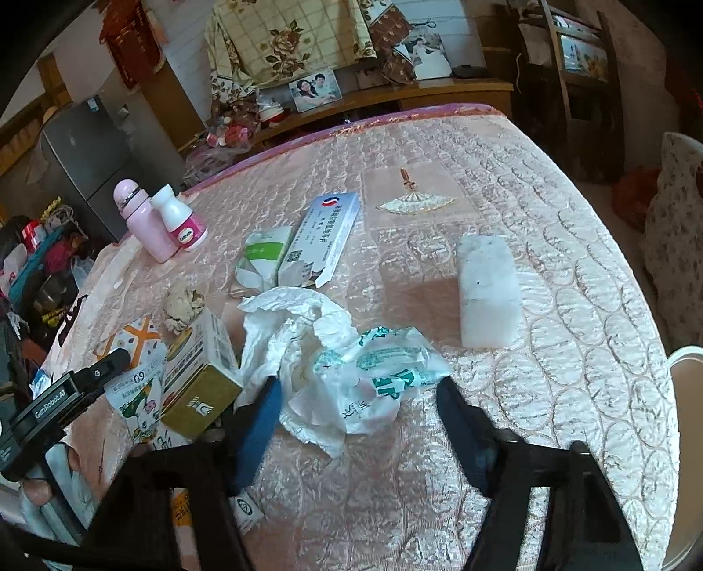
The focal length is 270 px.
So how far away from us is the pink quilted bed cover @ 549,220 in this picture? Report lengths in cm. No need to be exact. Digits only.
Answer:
18
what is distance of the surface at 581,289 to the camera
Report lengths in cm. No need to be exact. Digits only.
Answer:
13
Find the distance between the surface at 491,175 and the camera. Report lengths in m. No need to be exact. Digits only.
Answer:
0.23
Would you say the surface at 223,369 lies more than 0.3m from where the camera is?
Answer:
No
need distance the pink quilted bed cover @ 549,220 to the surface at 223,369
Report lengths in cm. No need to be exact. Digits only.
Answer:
26
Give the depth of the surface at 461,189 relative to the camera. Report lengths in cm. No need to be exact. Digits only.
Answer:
23
